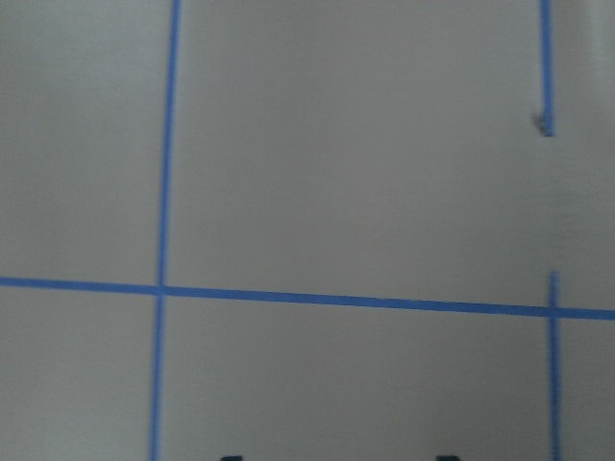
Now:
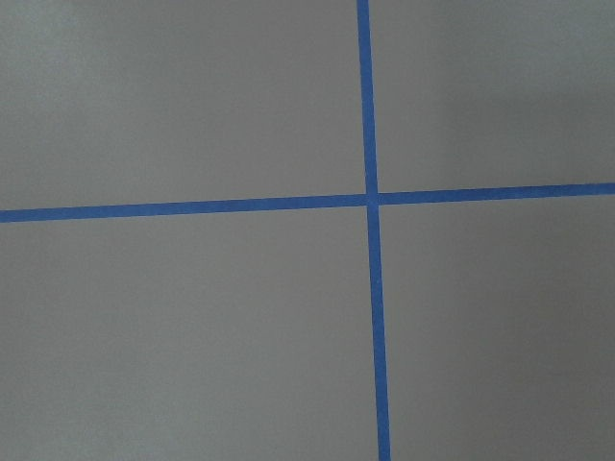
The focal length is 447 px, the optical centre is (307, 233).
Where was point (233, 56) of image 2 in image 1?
[71, 173]
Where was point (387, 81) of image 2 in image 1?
[177, 200]
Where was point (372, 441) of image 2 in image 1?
out of view
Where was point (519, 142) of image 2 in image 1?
[270, 256]
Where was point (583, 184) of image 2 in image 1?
[318, 294]
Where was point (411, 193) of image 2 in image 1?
[185, 287]
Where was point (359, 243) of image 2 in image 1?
[142, 322]
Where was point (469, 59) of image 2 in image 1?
[239, 188]
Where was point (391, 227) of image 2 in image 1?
[167, 312]
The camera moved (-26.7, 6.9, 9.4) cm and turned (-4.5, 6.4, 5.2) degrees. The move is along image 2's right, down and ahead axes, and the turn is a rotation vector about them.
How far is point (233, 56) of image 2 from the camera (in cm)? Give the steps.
Same point in image 1: (71, 173)
Lens distortion: small
Corrected for the turn = (71, 173) rotated by (4.5, -6.4, -5.2) degrees = (-7, 157)
Disparity in x = -7 - 233 = -240 px
Pixels from centre = -7 - 307 = -314 px
Depth = (focal length · move right - pixels from centre · move ahead) / disparity = (447 · (-26.7) - (-314) · 9.4) / (-240) = (-11934.9 - (-2951.6)) / (-240) = -8983.3 / (-240) = 37.4 cm
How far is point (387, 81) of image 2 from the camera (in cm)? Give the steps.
Same point in image 1: (177, 200)
Lens distortion: small
Corrected for the turn = (177, 200) rotated by (4.5, -6.4, -5.2) degrees = (115, 177)
Disparity in x = 115 - 387 = -272 px
Pixels from centre = 115 - 307 = -192 px
Depth = (focal length · move right - pixels from centre · move ahead) / disparity = (447 · (-26.7) - (-192) · 9.4) / (-272) = (-11934.9 - (-1804.8)) / (-272) = -10130.1 / (-272) = 37.2 cm
